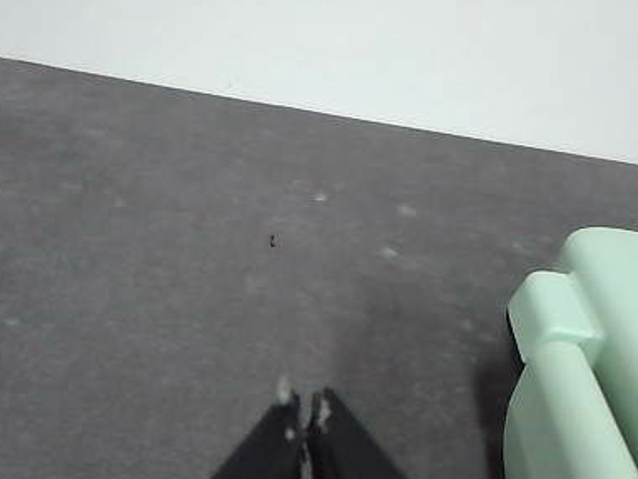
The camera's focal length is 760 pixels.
**Question:** Can you tell how far the surface at column 314, row 351 is from the camera, in cm? Round it. Digits only.
**Answer:** 38

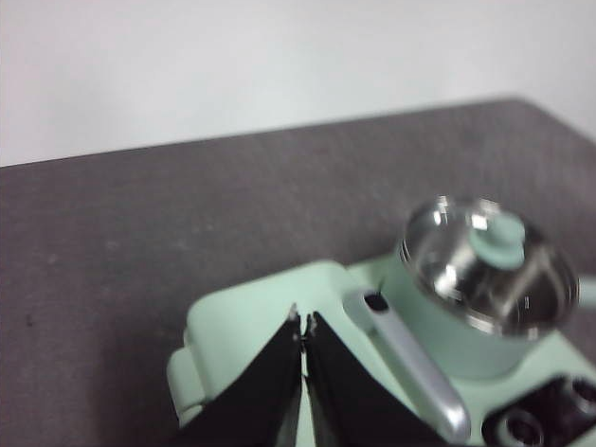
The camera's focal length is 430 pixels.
**Question:** Can you tell how far the flat griddle @ column 269, row 322 is from the camera, in cm? Round it. Digits only.
**Answer:** 38

